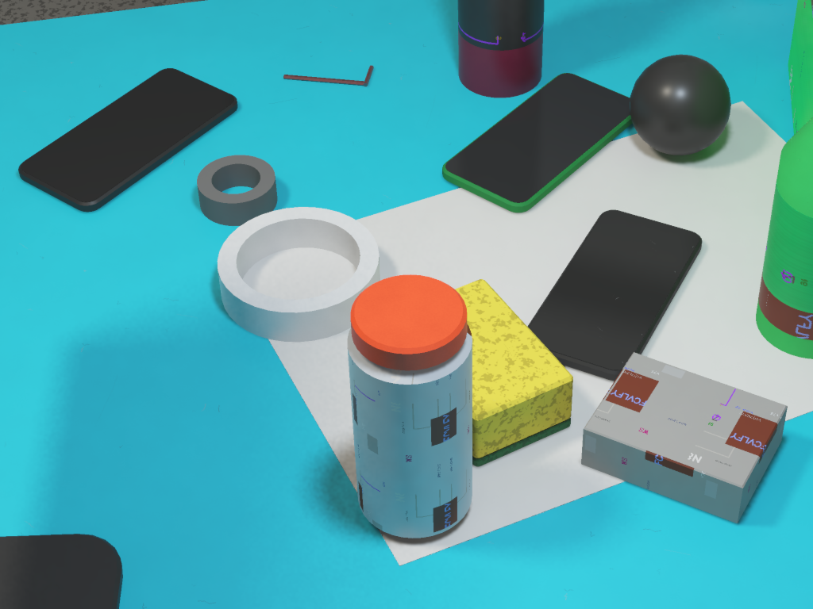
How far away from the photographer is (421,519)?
87.6 centimetres

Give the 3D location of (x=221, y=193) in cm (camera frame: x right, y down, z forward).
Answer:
(-11.9, -7.2, 108.7)

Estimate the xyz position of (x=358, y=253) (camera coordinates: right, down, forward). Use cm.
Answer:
(-3.0, -3.2, 104.0)

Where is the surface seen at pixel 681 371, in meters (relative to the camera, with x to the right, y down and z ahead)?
(0.154, 0.037, 0.939)

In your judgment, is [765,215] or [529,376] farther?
[765,215]

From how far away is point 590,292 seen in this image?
1022mm

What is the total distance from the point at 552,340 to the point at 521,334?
4.7cm

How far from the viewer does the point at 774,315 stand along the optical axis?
981 millimetres

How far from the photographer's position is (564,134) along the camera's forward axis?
3.742ft

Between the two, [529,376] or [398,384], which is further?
[529,376]

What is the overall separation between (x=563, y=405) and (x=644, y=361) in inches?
2.10

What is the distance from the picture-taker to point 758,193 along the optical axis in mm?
1101

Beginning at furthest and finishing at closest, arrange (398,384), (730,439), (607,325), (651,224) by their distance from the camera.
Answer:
(651,224), (607,325), (730,439), (398,384)

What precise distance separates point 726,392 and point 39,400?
394mm

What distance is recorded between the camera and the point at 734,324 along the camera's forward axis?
100.9 centimetres

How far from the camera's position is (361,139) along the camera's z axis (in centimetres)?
115.7

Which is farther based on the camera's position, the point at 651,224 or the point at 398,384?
the point at 651,224

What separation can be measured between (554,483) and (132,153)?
0.399 metres

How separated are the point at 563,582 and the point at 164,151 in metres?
0.441

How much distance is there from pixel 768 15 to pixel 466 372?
1.814ft

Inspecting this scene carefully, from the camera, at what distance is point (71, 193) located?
1108 mm

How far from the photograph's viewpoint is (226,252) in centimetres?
103.4

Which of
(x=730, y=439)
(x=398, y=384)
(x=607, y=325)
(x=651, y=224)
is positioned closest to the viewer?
(x=398, y=384)
